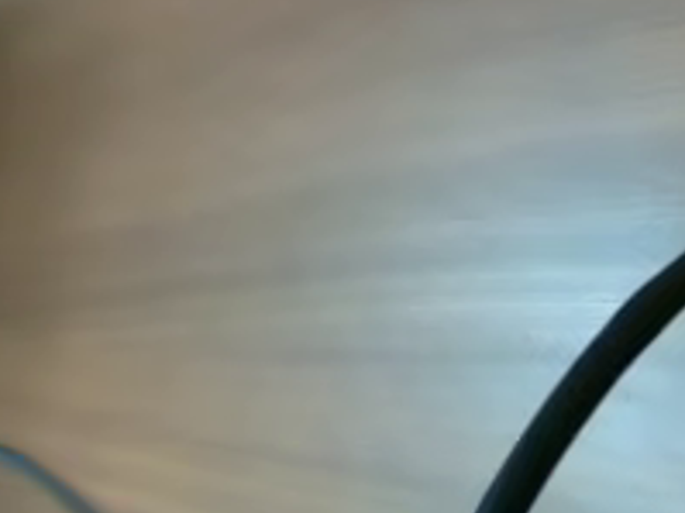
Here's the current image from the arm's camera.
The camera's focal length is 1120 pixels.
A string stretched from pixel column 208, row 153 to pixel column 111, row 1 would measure 19.0 centimeters.
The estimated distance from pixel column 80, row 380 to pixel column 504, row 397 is 34.5 centimeters.
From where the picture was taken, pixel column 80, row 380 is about 70.9 centimeters away.
